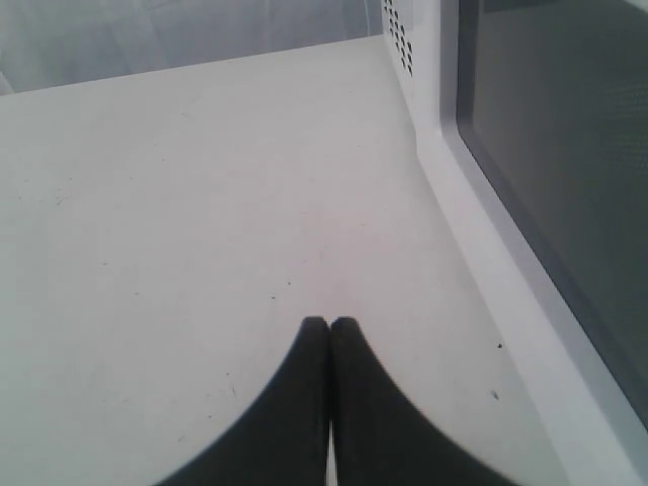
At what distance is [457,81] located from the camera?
334 millimetres

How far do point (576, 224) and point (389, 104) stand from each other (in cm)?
33.3

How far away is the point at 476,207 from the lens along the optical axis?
30.2 cm

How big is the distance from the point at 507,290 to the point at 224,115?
1.275ft

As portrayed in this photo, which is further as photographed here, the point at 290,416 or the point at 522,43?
the point at 522,43

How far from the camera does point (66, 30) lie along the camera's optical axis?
2.427 ft

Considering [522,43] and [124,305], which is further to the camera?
[124,305]

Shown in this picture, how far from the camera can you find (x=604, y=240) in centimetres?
20.3

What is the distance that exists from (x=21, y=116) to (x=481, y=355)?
60.9 centimetres

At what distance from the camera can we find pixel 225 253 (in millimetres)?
381

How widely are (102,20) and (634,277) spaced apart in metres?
0.766

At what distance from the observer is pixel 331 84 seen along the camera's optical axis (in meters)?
0.581

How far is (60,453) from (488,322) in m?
0.246

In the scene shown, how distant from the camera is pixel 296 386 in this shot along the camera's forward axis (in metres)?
0.085

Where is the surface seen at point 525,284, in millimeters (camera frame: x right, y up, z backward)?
(99, -31, -244)

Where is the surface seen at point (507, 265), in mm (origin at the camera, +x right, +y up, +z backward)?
(97, -24, -263)

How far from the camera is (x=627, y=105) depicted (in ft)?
0.608

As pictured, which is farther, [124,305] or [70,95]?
[70,95]

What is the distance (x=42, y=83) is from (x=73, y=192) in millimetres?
393

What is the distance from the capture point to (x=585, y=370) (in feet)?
0.657

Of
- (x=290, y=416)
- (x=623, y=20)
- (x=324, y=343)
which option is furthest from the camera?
(x=623, y=20)

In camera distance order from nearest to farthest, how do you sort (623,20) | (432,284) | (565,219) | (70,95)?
(623,20)
(565,219)
(432,284)
(70,95)

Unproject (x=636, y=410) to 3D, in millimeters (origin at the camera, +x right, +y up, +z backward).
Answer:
(113, -68, -181)
